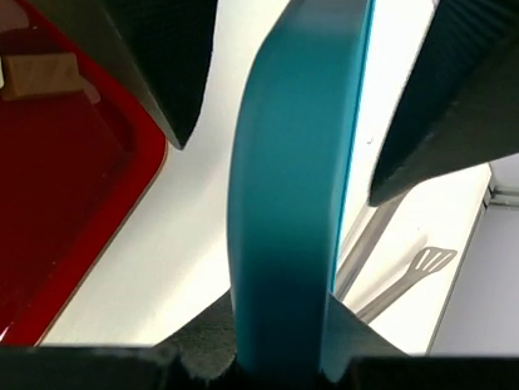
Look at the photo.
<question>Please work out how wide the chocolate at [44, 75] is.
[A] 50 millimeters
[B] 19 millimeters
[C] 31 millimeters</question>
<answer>[B] 19 millimeters</answer>
